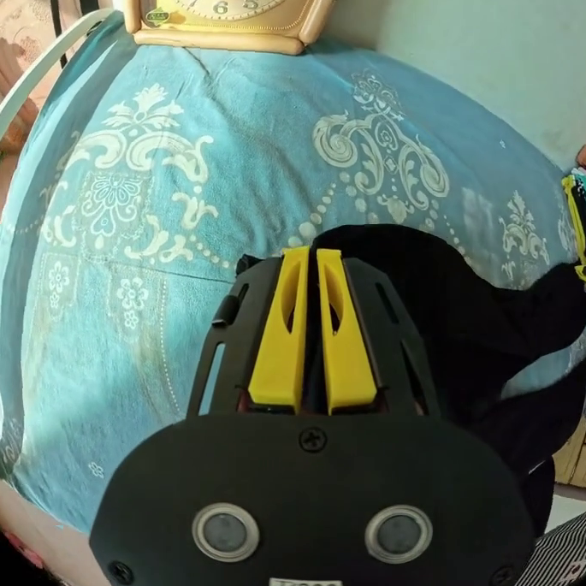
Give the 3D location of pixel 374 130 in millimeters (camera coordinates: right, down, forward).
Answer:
(155, -312, 380)

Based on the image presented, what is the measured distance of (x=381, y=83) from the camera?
0.398m

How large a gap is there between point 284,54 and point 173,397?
0.667 metres

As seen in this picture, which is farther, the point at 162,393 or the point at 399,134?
the point at 399,134

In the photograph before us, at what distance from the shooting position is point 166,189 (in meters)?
0.305

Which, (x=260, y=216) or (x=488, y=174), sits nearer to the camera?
(x=260, y=216)

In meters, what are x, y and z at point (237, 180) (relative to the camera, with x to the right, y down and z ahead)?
(-0.085, -0.164, 0.326)

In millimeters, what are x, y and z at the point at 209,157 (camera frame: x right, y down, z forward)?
(-133, -201, 320)

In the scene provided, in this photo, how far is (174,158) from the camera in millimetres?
310

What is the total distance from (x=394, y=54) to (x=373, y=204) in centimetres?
53.2

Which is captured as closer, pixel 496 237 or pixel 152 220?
pixel 152 220

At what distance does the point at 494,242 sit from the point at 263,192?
502 mm

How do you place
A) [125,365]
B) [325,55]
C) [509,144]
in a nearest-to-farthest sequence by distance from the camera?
[125,365] → [325,55] → [509,144]

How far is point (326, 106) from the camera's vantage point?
36.6cm

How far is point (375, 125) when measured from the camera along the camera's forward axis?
0.382m

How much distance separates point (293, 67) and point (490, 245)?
579mm

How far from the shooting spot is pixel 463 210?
40.3cm

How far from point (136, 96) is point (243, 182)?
0.304 meters

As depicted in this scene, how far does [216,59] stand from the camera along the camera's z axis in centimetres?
33.4

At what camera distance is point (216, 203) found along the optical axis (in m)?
0.318

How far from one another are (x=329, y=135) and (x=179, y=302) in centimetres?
36.3

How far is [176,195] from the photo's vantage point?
30.8 centimetres

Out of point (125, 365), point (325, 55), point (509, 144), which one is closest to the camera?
point (125, 365)
